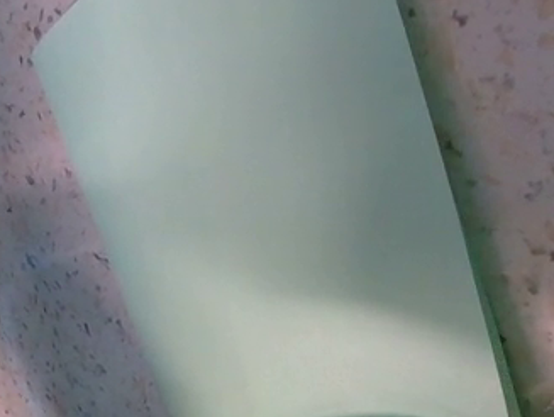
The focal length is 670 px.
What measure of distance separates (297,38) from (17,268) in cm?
13.4

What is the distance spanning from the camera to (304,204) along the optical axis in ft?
0.362

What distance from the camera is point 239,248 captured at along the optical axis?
0.409ft

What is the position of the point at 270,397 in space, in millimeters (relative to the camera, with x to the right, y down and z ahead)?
(-1, 37, 128)

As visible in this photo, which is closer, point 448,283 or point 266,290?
point 448,283

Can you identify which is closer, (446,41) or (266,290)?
(446,41)

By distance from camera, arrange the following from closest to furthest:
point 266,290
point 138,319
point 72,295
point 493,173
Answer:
point 493,173
point 266,290
point 138,319
point 72,295

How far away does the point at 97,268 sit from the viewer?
16.6cm

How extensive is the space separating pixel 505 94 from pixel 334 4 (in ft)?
0.095

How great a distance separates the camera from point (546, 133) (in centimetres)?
8.0

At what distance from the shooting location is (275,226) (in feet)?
0.382

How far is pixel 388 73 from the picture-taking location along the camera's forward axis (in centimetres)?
9.3

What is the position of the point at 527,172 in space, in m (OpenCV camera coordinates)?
(0.032, -0.005, 0.083)

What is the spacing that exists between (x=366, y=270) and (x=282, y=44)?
38mm

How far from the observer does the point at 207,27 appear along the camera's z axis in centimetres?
11.7

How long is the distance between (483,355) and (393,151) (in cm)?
3.2

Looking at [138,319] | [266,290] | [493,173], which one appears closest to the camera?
[493,173]

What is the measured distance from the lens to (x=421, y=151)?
0.093 metres

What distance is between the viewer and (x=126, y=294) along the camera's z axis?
0.159 m

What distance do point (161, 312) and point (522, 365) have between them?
3.34 inches

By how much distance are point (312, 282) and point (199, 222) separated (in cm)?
3.0

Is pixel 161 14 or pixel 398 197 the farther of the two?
pixel 161 14

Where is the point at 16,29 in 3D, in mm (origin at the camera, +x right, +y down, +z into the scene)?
(-63, -43, 164)
